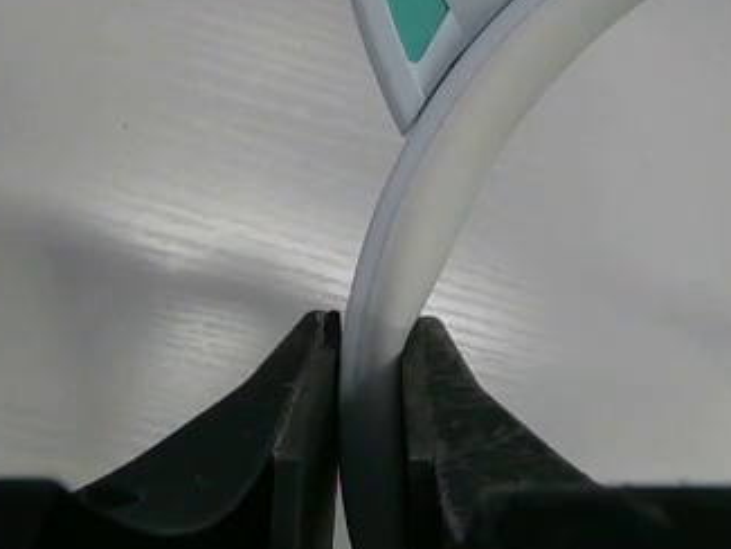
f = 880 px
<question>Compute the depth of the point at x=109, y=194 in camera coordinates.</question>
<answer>246 mm</answer>
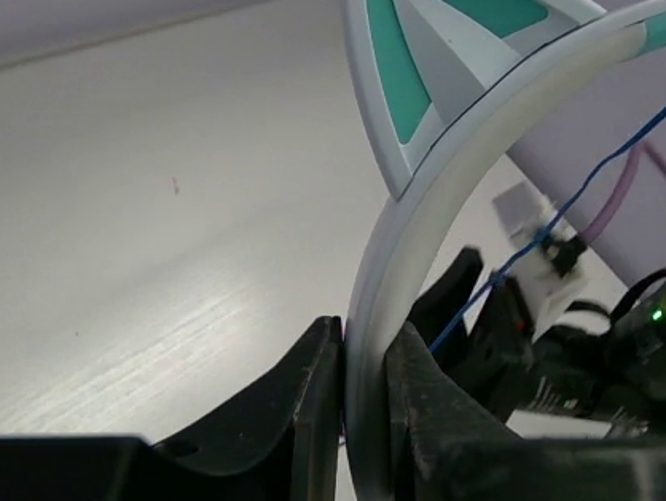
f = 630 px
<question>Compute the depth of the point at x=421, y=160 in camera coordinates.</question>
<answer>121 mm</answer>
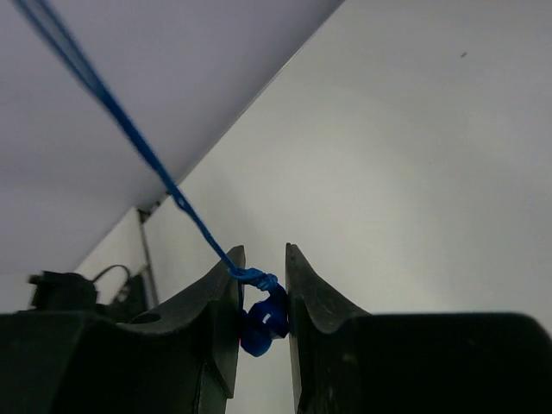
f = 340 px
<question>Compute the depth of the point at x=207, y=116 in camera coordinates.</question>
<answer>654 mm</answer>
